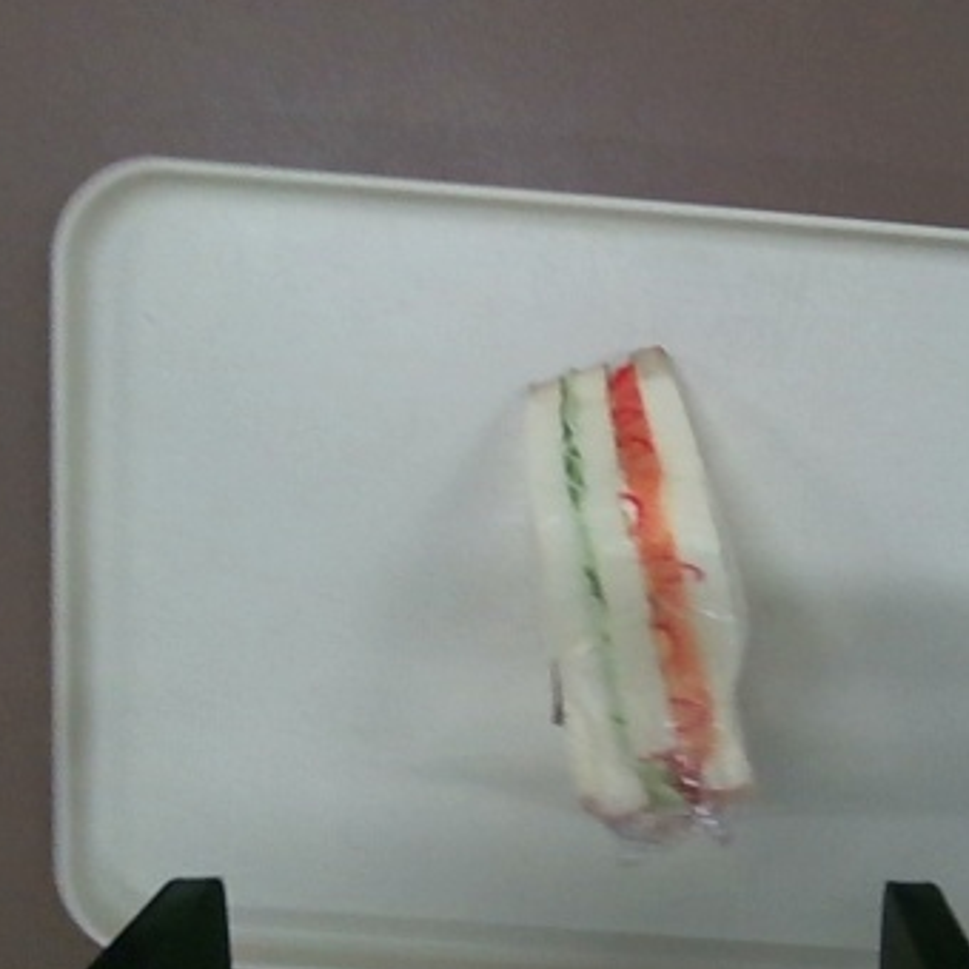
Operator: Determine the axial distance between the fingertips and the tray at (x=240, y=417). Round it.
Robot: roughly 0.21 m
Operator: how far is the sandwich in front of gripper along the direction its pointing
Round it.
Robot: roughly 0.14 m
Operator: Lining up with the tray — what's the left/right and up/down move for the gripper? Round it.
Robot: left 0.12 m, then up 0.06 m
